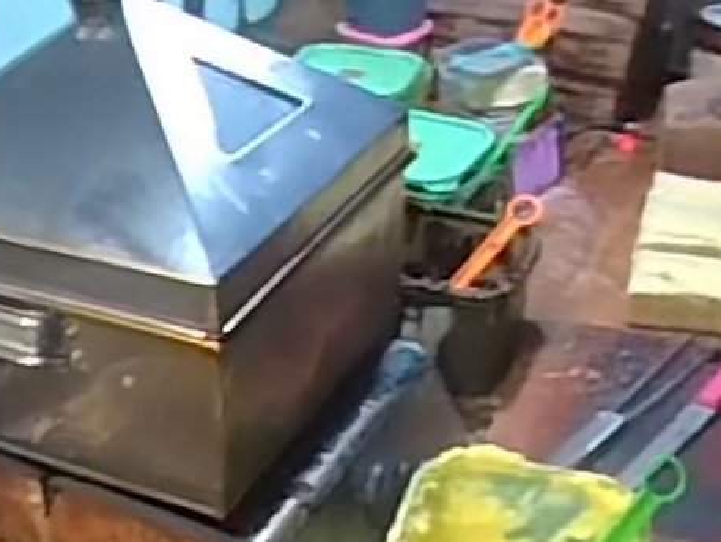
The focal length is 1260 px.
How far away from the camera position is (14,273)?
2.452ft

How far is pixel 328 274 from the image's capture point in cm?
110.4

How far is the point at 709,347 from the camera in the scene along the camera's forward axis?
1148mm

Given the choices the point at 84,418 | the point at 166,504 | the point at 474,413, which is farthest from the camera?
the point at 474,413

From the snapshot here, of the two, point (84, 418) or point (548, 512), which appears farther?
point (84, 418)

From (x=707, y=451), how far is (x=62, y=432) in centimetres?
50.6

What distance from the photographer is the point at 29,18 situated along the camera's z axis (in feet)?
3.440

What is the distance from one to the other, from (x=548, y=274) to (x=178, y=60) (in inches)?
22.82

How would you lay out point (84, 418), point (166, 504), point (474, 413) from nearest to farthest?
point (166, 504) → point (84, 418) → point (474, 413)

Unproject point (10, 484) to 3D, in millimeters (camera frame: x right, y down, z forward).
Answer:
(-234, 143, 823)

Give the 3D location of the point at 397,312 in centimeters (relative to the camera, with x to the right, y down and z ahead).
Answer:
(3.1, 3.6, 107.7)

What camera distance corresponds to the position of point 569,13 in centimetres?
149.7

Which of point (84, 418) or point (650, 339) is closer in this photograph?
point (84, 418)

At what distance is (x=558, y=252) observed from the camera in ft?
4.312

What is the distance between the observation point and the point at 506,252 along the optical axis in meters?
1.144

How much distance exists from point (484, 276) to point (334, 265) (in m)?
0.135

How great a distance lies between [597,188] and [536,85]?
0.470 feet

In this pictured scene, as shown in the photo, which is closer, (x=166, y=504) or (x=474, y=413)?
(x=166, y=504)

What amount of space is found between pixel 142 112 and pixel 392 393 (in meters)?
0.317

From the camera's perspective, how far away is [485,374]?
1.105m

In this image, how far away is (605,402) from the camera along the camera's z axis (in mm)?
1061

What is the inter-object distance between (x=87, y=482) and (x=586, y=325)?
1.821 feet

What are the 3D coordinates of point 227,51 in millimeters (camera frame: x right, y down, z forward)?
(-89, -147, 840)
